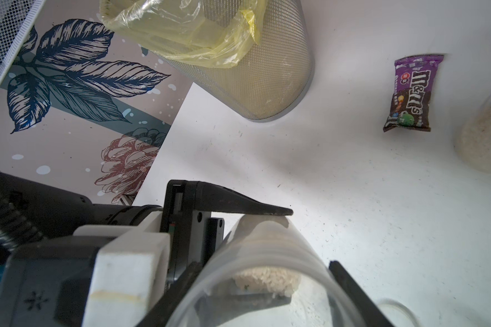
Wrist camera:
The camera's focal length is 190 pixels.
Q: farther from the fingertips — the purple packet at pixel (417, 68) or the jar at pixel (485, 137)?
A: The purple packet
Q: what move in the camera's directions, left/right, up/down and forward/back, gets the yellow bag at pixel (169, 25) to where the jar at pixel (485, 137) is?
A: Right by 13.3 in; down by 4.0 in; forward by 0.7 in
